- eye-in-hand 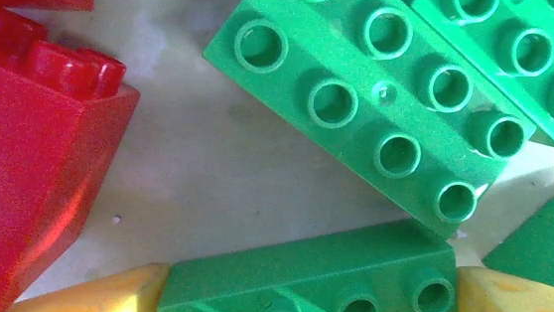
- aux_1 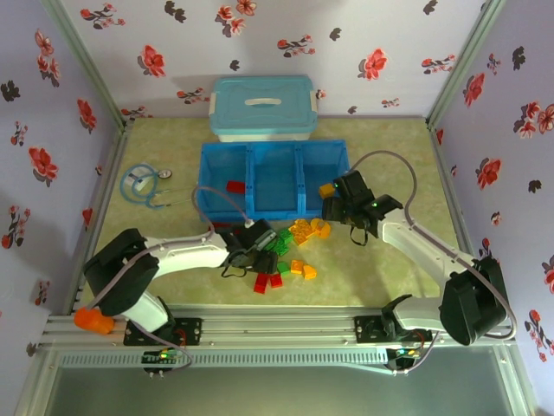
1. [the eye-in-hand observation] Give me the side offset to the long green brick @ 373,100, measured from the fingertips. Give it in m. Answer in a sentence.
The side offset from the fingertips to the long green brick @ 373,100 works out to 0.011m right.
